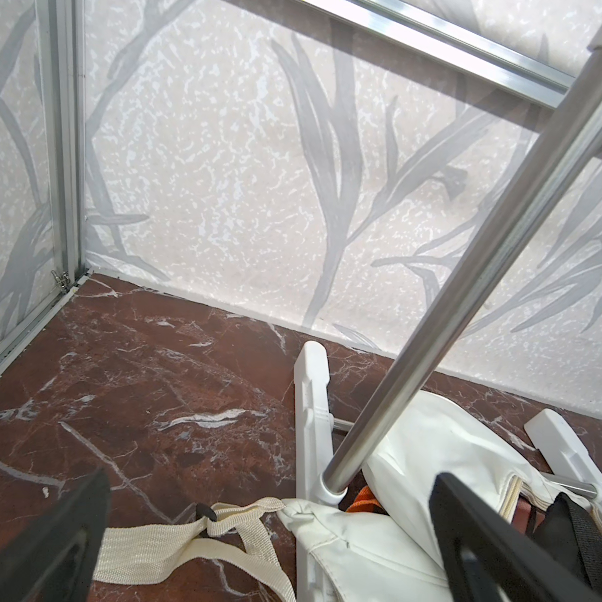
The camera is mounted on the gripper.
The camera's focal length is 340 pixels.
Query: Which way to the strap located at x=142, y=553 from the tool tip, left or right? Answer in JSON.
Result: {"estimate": "left"}
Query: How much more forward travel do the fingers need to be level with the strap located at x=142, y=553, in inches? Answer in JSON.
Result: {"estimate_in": 3.2}
